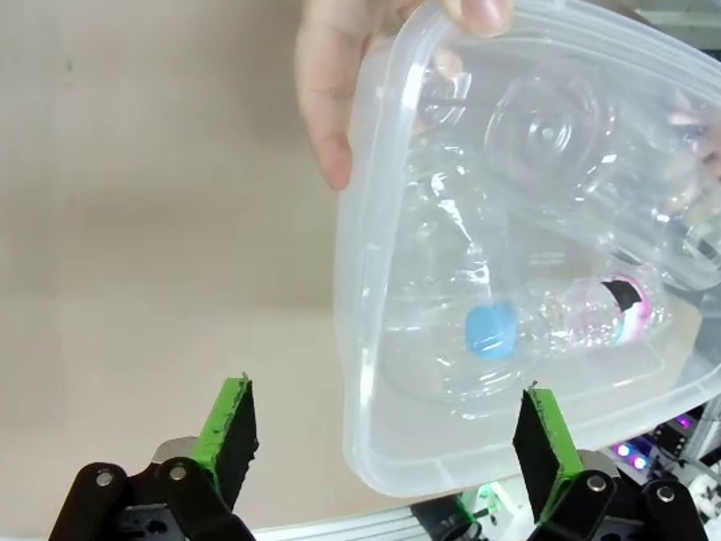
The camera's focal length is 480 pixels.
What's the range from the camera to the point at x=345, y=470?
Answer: 18.3 in
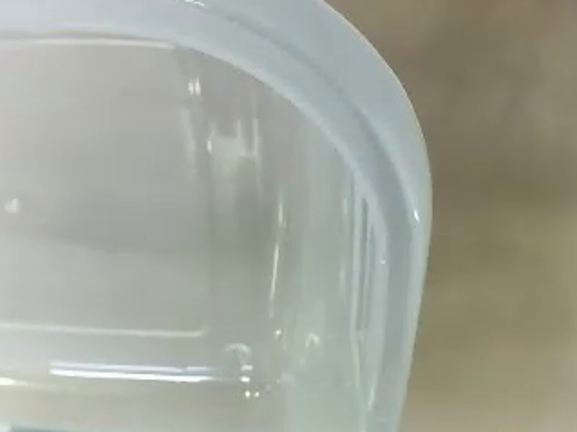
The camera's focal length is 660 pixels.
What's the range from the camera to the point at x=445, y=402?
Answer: 9.6 in
